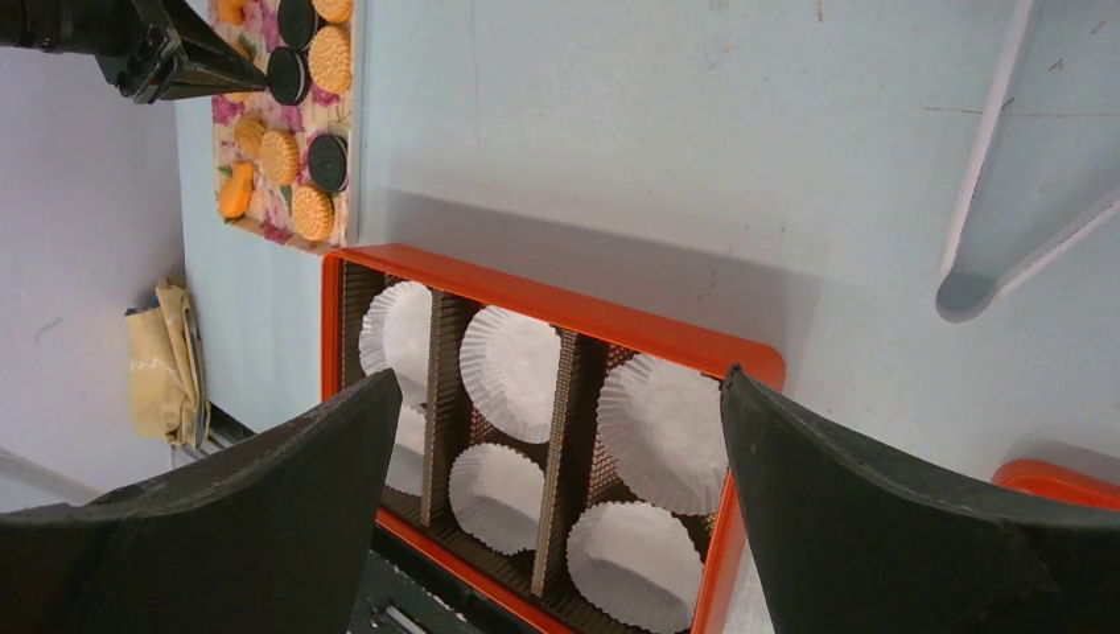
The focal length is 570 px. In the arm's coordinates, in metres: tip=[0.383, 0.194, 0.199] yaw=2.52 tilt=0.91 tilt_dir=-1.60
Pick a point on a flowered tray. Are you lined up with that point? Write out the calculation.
Flowered tray: pixel (320, 115)
Spot straight below the gripper: (764, 298)
Gap right in the picture: about -0.366 m
Gap up in the picture: about 0.123 m
Picture right, in the arm's axes = (cos(yaw), sin(yaw)) = (cos(2.52), sin(2.52)) = (-0.813, 0.582)
Picture up, in the arm's axes = (-sin(yaw), cos(yaw)) = (-0.582, -0.813)
Move = gap right * picture right + gap up * picture up = -0.366 * (-0.813, 0.582) + 0.123 * (-0.582, -0.813) = (0.226, -0.313) m
Target = tip + move = (0.383, 0.194) + (0.226, -0.313) = (0.609, -0.119) m
Length of the move = sqrt(0.226^2 + (-0.313)^2) = 0.386 m
Lined up (within 0.02 m)? 0.386 >= 0.02, so no
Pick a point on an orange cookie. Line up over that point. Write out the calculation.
Orange cookie: pixel (328, 56)
Spot straight below the gripper: (764, 298)
Gap right in the picture: about -0.340 m
Gap up in the picture: about 0.164 m
Picture right, in the arm's axes = (cos(yaw), sin(yaw)) = (cos(2.52), sin(2.52)) = (-0.813, 0.582)
Picture up, in the arm's axes = (-sin(yaw), cos(yaw)) = (-0.582, -0.813)
Move = gap right * picture right + gap up * picture up = -0.340 * (-0.813, 0.582) + 0.164 * (-0.582, -0.813) = (0.181, -0.331) m
Target = tip + move = (0.383, 0.194) + (0.181, -0.331) = (0.564, -0.137) m
Length of the move = sqrt(0.181^2 + (-0.331)^2) = 0.377 m
Lined up before moving (within 0.02 m)? 0.377 >= 0.02, so no
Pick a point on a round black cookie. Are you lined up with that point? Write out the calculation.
Round black cookie: pixel (289, 78)
Spot straight below the gripper: (764, 298)
Gap right in the picture: about -0.390 m
Gap up in the picture: about 0.153 m
Picture right, in the arm's axes = (cos(yaw), sin(yaw)) = (cos(2.52), sin(2.52)) = (-0.813, 0.582)
Picture up, in the arm's axes = (-sin(yaw), cos(yaw)) = (-0.582, -0.813)
Move = gap right * picture right + gap up * picture up = -0.390 * (-0.813, 0.582) + 0.153 * (-0.582, -0.813) = (0.228, -0.351) m
Target = tip + move = (0.383, 0.194) + (0.228, -0.351) = (0.611, -0.157) m
Length of the move = sqrt(0.228^2 + (-0.351)^2) = 0.419 m
Lined up (within 0.02 m)? 0.419 >= 0.02, so no
